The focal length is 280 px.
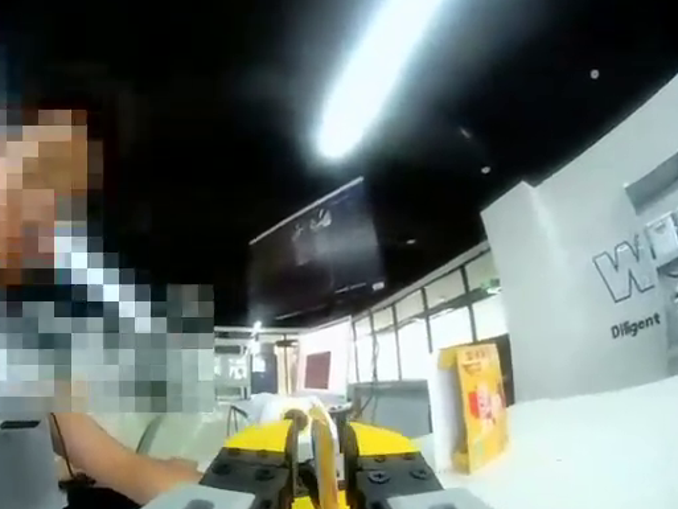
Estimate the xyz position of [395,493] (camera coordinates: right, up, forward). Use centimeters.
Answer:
(1.8, -6.7, 5.6)

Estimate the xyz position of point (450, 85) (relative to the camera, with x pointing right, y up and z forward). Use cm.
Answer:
(87.2, 135.3, 176.5)

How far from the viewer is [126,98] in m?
1.357

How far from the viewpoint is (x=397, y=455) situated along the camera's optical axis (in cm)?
7.8

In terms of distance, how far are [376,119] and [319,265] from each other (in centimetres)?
168.0

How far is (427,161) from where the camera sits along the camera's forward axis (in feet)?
7.964

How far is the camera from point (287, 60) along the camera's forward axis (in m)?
1.504

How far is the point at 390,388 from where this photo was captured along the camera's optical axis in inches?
151.72

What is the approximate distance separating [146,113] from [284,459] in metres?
2.364

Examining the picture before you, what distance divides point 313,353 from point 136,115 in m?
2.142

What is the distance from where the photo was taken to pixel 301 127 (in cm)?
198.2

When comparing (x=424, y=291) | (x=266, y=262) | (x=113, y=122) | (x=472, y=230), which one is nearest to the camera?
(x=266, y=262)

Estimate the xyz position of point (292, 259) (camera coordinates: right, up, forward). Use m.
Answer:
(-0.153, -0.017, 0.916)

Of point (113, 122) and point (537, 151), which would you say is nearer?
point (113, 122)

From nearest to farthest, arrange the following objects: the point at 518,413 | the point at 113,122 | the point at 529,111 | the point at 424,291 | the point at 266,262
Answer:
the point at 518,413 → the point at 266,262 → the point at 113,122 → the point at 529,111 → the point at 424,291

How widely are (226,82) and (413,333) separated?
422.8cm

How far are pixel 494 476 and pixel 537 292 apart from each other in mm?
2359

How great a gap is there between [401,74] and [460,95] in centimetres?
54.0

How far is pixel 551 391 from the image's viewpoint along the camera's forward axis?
5.498 ft

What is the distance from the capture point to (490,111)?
1933mm

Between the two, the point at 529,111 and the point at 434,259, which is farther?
the point at 434,259

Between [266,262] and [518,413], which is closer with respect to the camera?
[518,413]

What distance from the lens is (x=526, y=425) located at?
519 millimetres
